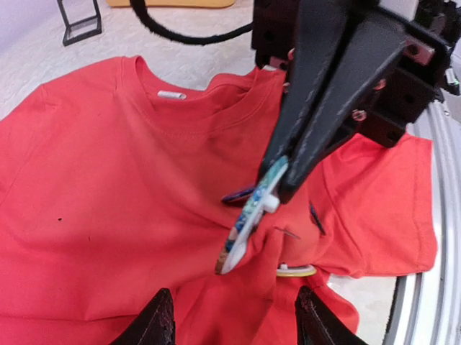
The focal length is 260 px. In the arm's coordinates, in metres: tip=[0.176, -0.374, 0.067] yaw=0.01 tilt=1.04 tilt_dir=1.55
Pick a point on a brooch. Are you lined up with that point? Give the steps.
Brooch: at (248, 215)
Going straight down, the gripper lands at: (231, 306)
Error right in the picture ≈ 0.003 m
Error up in the picture ≈ 0.018 m
Picture right, in the arm's axes = (cos(yaw), sin(yaw)) = (cos(0.01), sin(0.01)) = (1.000, 0.010)
Picture up, in the arm's axes = (-sin(yaw), cos(yaw)) = (-0.010, 1.000)
Move = error right * picture right + error up * picture up = 0.003 * (1.000, 0.010) + 0.018 * (-0.010, 1.000) = (0.003, 0.018) m
Goal = tip + move = (0.176, -0.374) + (0.003, 0.018) = (0.179, -0.356) m
Length of the move = sqrt(0.003^2 + 0.018^2) = 0.018 m
Lined up (within 0.02 m)? 0.018 < 0.02, so yes
